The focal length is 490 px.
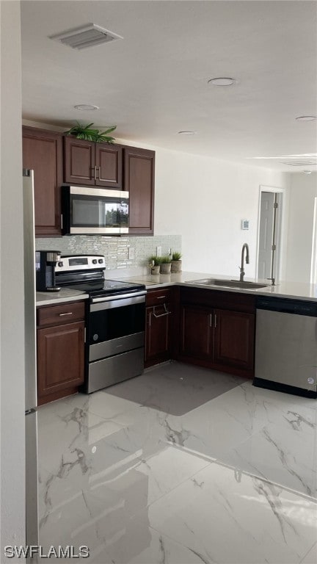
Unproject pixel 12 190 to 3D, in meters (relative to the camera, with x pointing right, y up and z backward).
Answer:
(-0.50, 0.31, -1.70)

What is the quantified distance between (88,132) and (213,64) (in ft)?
5.99

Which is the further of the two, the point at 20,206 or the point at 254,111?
the point at 254,111

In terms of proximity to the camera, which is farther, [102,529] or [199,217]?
[199,217]

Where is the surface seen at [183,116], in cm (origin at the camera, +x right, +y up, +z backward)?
(21, 135, -404)

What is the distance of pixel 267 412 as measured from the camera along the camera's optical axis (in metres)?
3.81

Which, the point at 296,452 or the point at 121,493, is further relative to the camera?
the point at 296,452

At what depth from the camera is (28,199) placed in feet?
6.25

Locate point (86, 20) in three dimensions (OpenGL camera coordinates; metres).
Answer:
(-0.32, 1.15, -2.18)

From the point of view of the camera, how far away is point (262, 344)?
437cm

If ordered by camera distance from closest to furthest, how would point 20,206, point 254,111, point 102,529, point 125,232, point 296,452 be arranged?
point 20,206 < point 102,529 < point 296,452 < point 254,111 < point 125,232

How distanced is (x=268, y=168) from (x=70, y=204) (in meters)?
4.61

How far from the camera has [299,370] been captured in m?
4.16

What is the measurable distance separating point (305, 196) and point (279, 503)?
21.8 ft

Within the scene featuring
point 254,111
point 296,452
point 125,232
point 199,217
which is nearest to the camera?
point 296,452

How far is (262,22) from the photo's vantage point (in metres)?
2.14

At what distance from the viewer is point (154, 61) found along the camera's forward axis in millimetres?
2658

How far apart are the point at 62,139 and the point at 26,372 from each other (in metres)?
2.65

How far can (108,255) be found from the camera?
505 centimetres

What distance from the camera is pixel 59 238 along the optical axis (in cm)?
446

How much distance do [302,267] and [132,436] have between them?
19.6ft

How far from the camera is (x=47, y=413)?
3.73 m

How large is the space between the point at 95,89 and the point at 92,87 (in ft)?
0.12
